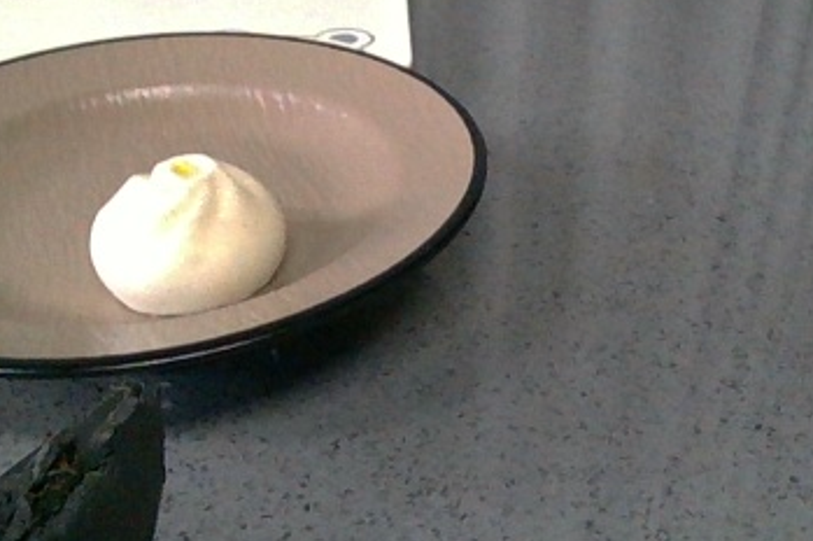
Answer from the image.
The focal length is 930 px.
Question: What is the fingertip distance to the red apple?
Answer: I can't find the red apple in this picture.

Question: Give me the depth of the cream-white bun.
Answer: Seen from the camera, the cream-white bun lies at a depth of 259 millimetres.

